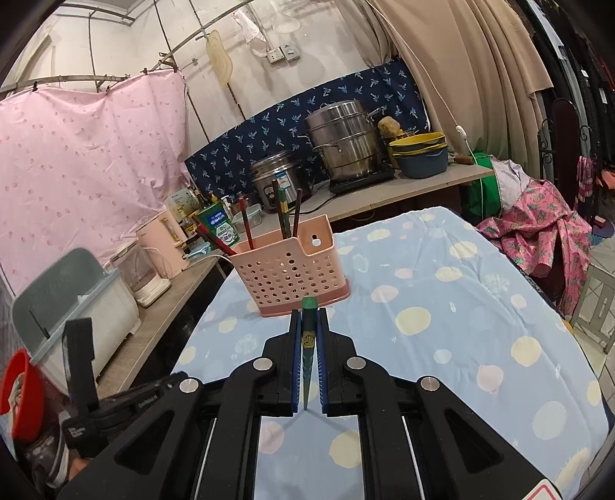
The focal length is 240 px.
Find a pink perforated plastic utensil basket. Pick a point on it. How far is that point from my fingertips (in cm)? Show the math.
Where the fingertips would meet: pixel (311, 324), depth: about 12.9 cm
Pink perforated plastic utensil basket: pixel (283, 271), depth: about 41.2 cm
Forward = object depth - fingertip depth = 41.2 - 12.9 = 28.3 cm
Right of the fingertips: about -4.6 cm
Down from the fingertips: about -1.4 cm
Distance = sqrt(forward^2 + right^2 + down^2) = sqrt(28.3^2 + (-4.6)^2 + (-1.4)^2) = 28.7 cm
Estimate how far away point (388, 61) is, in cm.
90.7
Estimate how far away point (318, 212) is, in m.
0.883
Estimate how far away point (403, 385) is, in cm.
6.9
